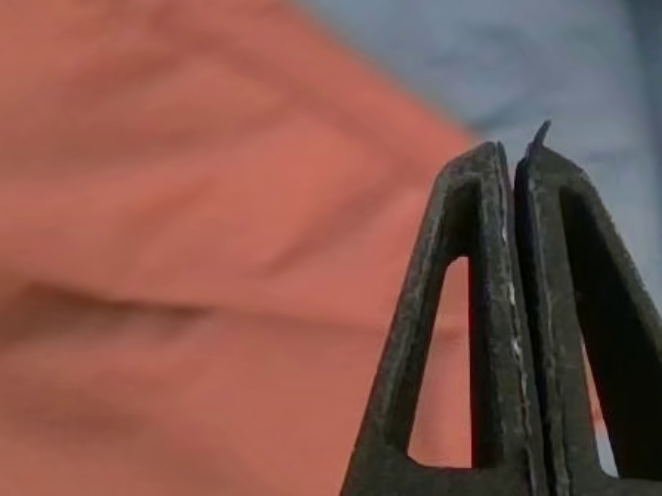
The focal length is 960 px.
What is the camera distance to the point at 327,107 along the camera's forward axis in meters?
0.36

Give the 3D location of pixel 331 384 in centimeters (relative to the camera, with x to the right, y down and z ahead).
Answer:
(0.2, 5.1, 37.1)

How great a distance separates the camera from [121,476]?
0.32m

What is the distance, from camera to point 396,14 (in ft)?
1.30

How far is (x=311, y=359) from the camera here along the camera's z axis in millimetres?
367

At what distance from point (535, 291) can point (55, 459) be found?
0.786ft

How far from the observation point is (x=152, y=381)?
334 millimetres

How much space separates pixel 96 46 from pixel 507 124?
0.18 m

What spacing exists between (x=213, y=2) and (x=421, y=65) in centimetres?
9.7

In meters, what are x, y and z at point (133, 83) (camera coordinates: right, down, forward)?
(-0.065, -0.056, 0.331)

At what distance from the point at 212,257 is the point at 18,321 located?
64 mm

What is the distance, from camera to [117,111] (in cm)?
32.6

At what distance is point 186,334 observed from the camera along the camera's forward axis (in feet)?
1.13

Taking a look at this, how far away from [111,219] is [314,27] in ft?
0.35

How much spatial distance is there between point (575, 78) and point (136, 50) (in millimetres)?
221

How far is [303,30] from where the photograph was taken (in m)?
0.36

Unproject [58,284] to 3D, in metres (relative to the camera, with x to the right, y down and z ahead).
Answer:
(-0.084, 0.011, 0.315)

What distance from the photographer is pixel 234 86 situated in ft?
1.14
